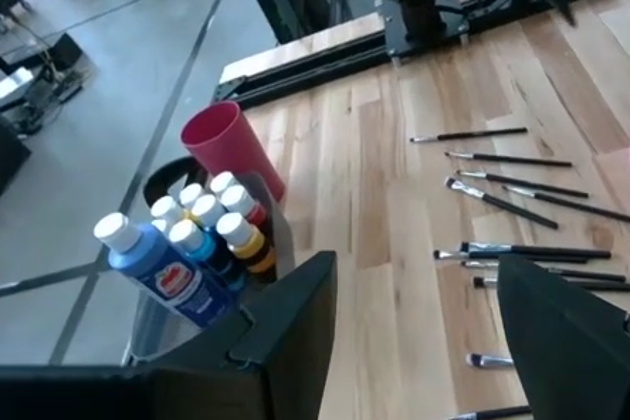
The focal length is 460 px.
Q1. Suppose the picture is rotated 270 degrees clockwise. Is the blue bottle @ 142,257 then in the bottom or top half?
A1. Bottom.

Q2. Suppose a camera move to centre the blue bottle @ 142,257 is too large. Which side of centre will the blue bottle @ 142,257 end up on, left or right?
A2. Right.

